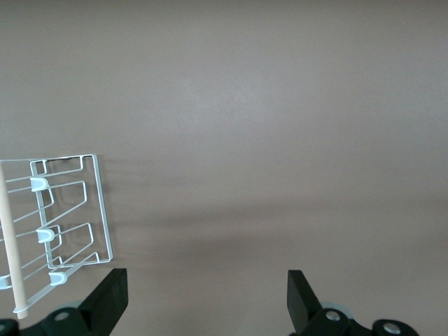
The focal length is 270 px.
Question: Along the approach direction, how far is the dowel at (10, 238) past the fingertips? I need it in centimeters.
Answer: About 22.3 cm.

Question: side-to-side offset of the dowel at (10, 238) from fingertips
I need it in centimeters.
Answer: 30.3 cm to the left.

